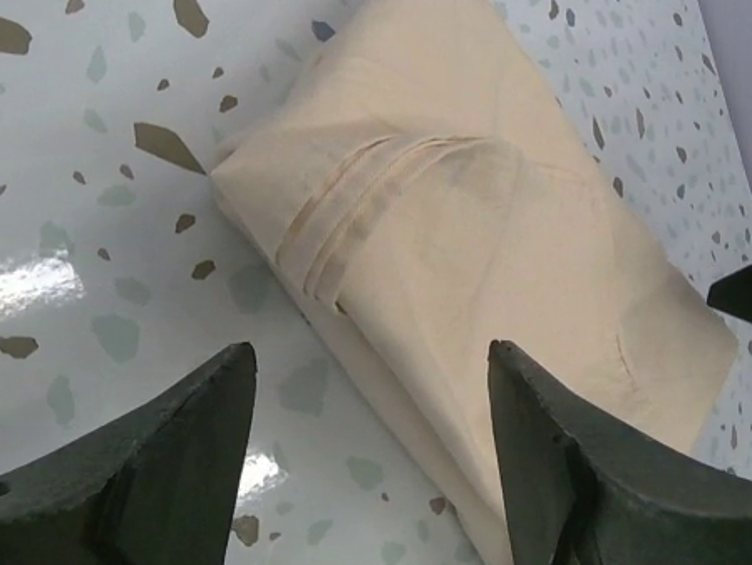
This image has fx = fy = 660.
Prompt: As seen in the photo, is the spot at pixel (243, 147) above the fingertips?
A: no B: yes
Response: B

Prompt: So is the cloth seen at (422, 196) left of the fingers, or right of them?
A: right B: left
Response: A

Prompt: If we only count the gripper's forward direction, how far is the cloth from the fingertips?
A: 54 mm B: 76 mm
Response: B

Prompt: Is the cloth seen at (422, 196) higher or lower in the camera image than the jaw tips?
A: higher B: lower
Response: A

